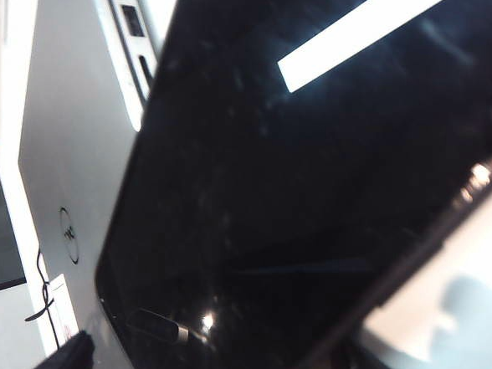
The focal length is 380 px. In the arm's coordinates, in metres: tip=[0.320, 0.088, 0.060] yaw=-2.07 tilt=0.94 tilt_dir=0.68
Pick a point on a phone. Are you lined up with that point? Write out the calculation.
Phone: pixel (312, 191)
Going straight down, the gripper lands at: (233, 337)
Error right in the picture ~ 0.015 m
Error up in the picture ~ 0.041 m
Picture right, in the arm's axes = (cos(yaw), sin(yaw)) = (cos(-2.07), sin(-2.07)) = (-0.479, -0.878)
Picture up, in the arm's axes = (-sin(yaw), cos(yaw)) = (0.878, -0.479)
Move = error right * picture right + error up * picture up = 0.015 * (-0.479, -0.878) + 0.041 * (0.878, -0.479) = (0.029, -0.033) m
Target = tip + move = (0.320, 0.088) + (0.029, -0.033) = (0.349, 0.055) m
Length of the move = sqrt(0.029**2 + (-0.033)**2) = 0.044 m
Lined up (within 0.02 m)? 0.044 >= 0.02, so no
